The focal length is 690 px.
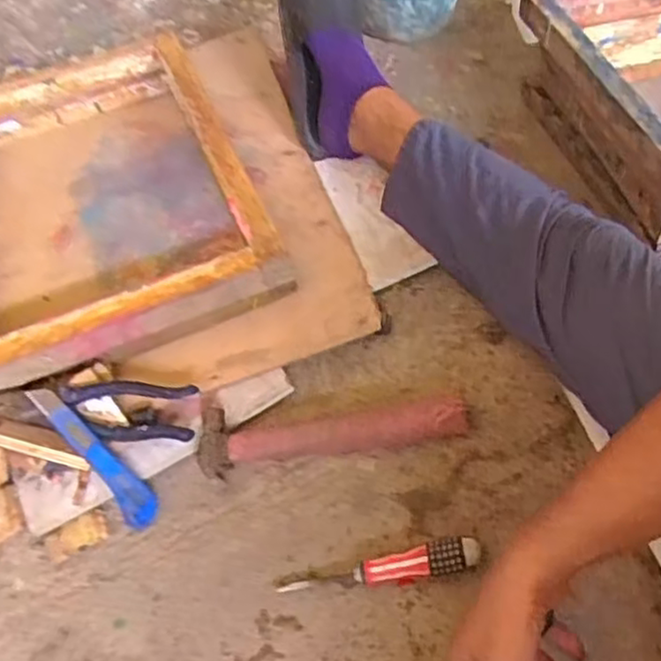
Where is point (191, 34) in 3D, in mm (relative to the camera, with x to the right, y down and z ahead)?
(-206, -456, 1096)

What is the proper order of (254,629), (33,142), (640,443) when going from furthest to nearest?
(33,142)
(254,629)
(640,443)

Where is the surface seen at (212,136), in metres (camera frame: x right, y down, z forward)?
(-0.132, -0.226, 0.827)

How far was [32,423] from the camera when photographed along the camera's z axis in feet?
2.282

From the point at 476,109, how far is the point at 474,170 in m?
0.259

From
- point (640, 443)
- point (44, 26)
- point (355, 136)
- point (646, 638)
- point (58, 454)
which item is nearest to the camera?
point (640, 443)

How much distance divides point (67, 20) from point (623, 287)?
998 mm

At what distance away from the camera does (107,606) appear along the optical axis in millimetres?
644

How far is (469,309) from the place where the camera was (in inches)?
30.04

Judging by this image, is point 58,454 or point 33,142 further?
point 33,142

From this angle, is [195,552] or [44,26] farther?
[44,26]

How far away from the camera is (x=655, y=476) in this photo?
39.4 cm

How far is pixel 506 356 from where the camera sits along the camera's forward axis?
0.724 m

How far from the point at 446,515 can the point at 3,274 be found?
0.564 metres

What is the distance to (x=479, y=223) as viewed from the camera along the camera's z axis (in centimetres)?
70.0

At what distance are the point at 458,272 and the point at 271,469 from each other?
28.2cm

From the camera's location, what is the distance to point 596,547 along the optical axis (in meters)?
0.426

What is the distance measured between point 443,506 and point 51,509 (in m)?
0.363

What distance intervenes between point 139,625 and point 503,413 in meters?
0.381

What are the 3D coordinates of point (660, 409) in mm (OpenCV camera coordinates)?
(199, 47, 393)

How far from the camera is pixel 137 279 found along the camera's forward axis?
81.7 centimetres

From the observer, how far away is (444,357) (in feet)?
2.424

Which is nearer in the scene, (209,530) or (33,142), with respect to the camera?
(209,530)
